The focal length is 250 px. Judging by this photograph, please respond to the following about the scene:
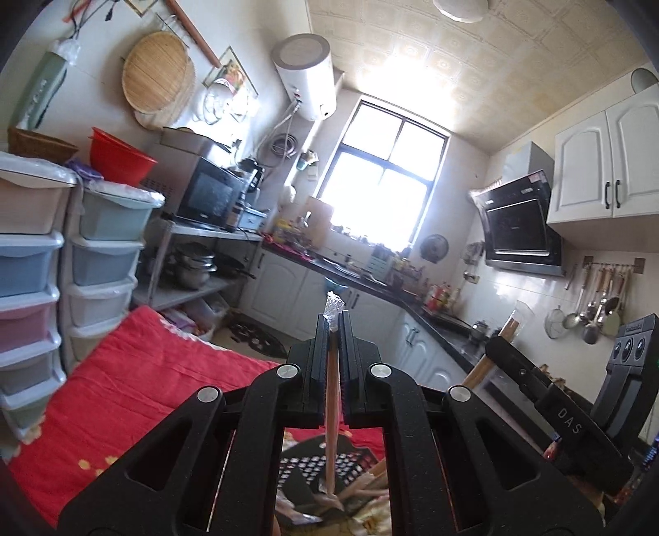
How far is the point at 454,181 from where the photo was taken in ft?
8.186

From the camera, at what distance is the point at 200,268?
1.219 m

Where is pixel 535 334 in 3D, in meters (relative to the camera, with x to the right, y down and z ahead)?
(1.187, 0.410, 1.056)

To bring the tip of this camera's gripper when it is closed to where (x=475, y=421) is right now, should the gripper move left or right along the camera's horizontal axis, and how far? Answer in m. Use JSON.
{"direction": "right", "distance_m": 0.041}

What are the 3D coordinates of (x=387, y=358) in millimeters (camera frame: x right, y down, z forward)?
(450, 729, 1814)

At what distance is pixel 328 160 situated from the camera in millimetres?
2543

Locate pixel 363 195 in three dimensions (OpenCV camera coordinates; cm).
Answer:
(36.4, -71.7, 263.1)

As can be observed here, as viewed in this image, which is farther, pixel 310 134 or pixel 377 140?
pixel 377 140

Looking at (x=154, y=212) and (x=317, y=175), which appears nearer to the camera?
(x=154, y=212)

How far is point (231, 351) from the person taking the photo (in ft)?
2.030

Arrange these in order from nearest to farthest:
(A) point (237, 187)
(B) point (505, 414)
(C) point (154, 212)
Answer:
(B) point (505, 414), (C) point (154, 212), (A) point (237, 187)

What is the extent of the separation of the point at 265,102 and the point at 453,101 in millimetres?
1779

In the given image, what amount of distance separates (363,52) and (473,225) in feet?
6.876

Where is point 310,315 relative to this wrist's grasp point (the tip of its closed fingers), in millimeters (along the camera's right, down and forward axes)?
(-147, 392, 1906)

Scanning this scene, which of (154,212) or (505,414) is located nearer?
(505,414)

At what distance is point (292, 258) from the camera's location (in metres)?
2.015

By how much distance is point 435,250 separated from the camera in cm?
246.7

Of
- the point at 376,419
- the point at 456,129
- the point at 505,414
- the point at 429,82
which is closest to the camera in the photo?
the point at 376,419

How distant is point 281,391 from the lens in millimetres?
70

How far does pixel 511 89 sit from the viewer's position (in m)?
1.310

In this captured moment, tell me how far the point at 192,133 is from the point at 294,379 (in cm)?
113.3

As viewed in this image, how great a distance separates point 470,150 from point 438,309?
1.926 m

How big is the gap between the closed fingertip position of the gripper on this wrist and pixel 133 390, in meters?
0.431

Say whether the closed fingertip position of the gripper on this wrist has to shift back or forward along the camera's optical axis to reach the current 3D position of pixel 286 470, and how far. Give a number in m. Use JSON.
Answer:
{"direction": "forward", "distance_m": 0.112}

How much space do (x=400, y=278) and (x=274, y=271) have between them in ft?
3.978

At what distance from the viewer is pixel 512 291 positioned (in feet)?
4.720

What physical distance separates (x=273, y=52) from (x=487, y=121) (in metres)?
2.089
